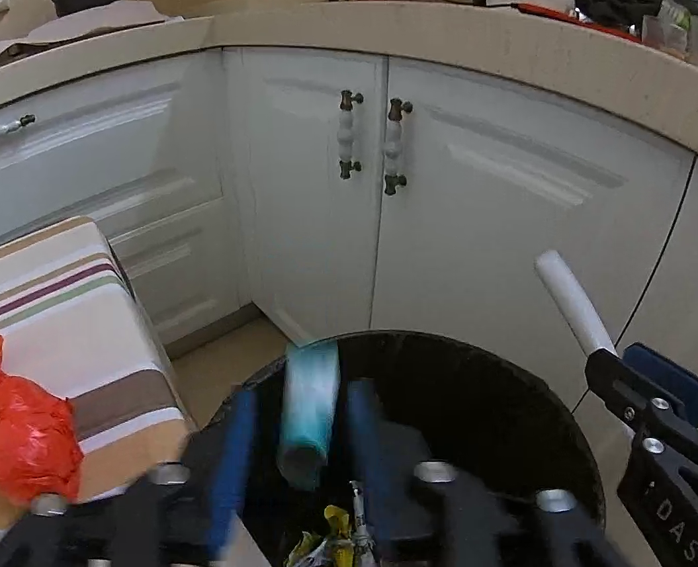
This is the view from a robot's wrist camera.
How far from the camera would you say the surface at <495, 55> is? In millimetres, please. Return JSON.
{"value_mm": 297}
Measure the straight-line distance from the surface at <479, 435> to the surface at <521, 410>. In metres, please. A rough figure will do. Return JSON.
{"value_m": 0.05}
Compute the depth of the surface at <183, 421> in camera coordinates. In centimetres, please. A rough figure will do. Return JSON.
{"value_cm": 17}
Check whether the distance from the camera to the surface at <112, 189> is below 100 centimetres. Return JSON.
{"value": true}
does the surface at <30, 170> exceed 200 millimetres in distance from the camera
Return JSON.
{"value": true}
